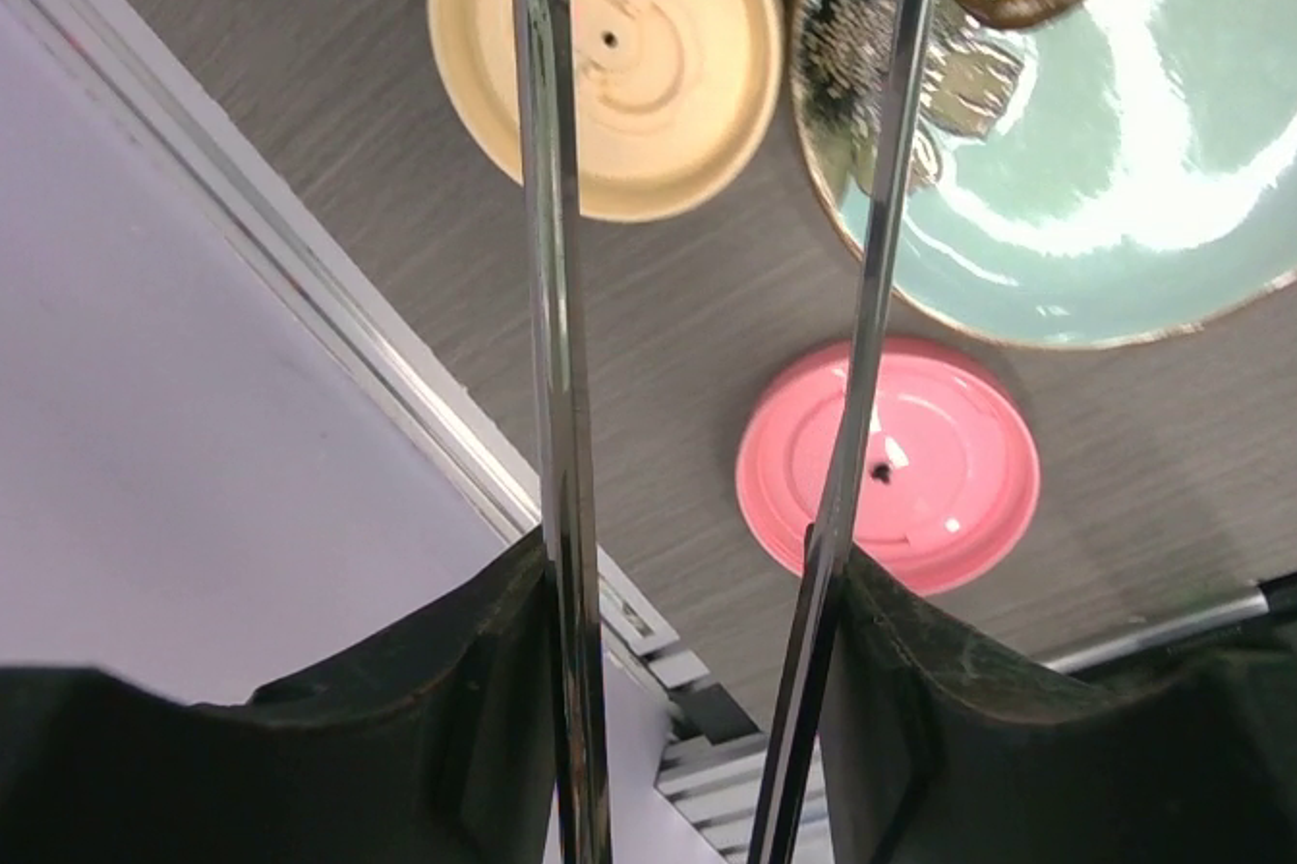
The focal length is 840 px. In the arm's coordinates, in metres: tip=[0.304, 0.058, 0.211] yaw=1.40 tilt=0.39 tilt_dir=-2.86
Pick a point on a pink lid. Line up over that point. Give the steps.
Pink lid: at (951, 470)
Spot straight below the gripper: (787, 230)
Offset right in the image ≈ 0.075 m
Offset up in the image ≈ -0.099 m
Image right, in the arm's axes = (cos(yaw), sin(yaw)) = (cos(1.40), sin(1.40)) = (0.170, 0.985)
Image up, in the arm's axes = (-sin(yaw), cos(yaw)) = (-0.985, 0.170)
Move = offset right × image right + offset up × image up = 0.075 × (0.170, 0.985) + (-0.099) × (-0.985, 0.170) = (0.110, 0.057) m
Goal = tip + move = (0.304, 0.058) + (0.110, 0.057) = (0.414, 0.115) m
Length of the move = √(0.110² + 0.057²) = 0.124 m
Lined up before moving (within 0.02 m)? 0.124 ≥ 0.02, so no
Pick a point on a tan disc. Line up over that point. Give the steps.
Tan disc: at (677, 26)
Spot straight below the gripper: (787, 230)
Offset right in the image ≈ -0.038 m
Offset up in the image ≈ 0.072 m
Image right, in the arm's axes = (cos(yaw), sin(yaw)) = (cos(1.40), sin(1.40)) = (0.170, 0.985)
Image up, in the arm's axes = (-sin(yaw), cos(yaw)) = (-0.985, 0.170)
Move = offset right × image right + offset up × image up = -0.038 × (0.170, 0.985) + 0.072 × (-0.985, 0.170) = (-0.077, -0.025) m
Goal = tip + move = (0.304, 0.058) + (-0.077, -0.025) = (0.227, 0.033) m
Length of the move = √((-0.077)² + (-0.025)²) = 0.081 m
Lined up before moving (within 0.02 m)? 0.081 ≥ 0.02, so no
